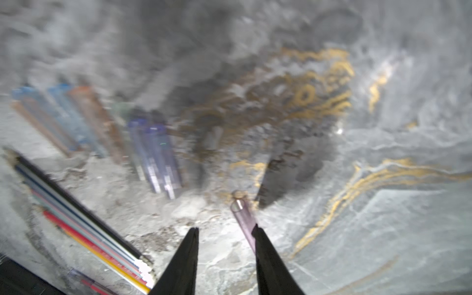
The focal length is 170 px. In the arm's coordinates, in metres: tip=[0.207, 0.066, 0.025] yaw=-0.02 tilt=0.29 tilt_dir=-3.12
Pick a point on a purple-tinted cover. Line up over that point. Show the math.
Purple-tinted cover: at (243, 214)
Going straight down, the gripper lands at: (237, 212)
Offset right in the picture ≈ 0.004 m
Offset up in the picture ≈ -0.001 m
Picture right, in the arm's axes = (cos(yaw), sin(yaw)) = (cos(-0.02), sin(-0.02)) = (1.000, -0.020)
Picture up, in the arm's axes = (-sin(yaw), cos(yaw)) = (0.020, 1.000)
Move = offset right * picture right + offset up * picture up = 0.004 * (1.000, -0.020) + (-0.001) * (0.020, 1.000) = (0.004, -0.001) m
Target = tip + move = (0.207, 0.066) + (0.004, -0.001) = (0.211, 0.065) m
Distance to move = sqrt(0.004^2 + (-0.001)^2) = 0.004 m
Lined up before moving (within 0.02 m)? 0.004 < 0.02, so yes
